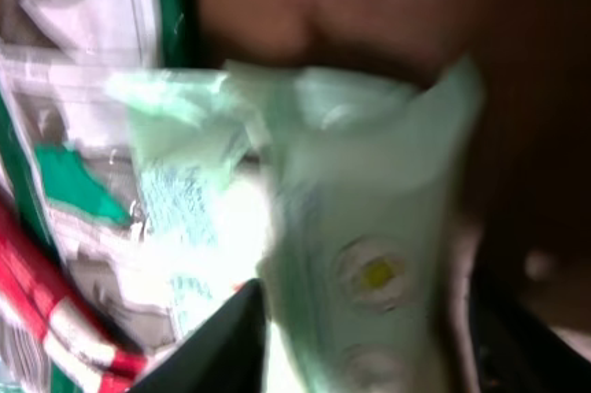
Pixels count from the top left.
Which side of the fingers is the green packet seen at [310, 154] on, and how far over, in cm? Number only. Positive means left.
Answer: +0.8
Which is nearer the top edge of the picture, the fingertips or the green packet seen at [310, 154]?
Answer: the green packet seen at [310, 154]
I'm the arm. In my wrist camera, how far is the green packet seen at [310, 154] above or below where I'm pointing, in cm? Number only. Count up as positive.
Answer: +3.7
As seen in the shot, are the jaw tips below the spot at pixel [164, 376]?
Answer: no
